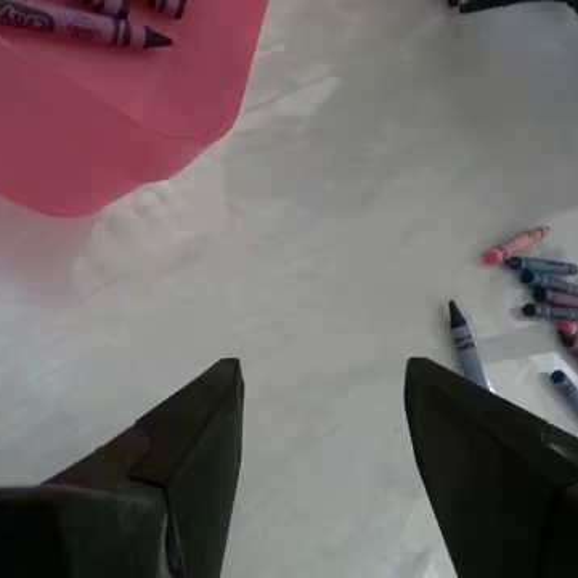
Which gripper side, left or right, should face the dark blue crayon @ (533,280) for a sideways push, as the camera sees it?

Right.

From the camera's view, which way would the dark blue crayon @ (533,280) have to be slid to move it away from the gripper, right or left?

Right.

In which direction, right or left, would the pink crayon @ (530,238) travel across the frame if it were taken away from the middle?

Right.

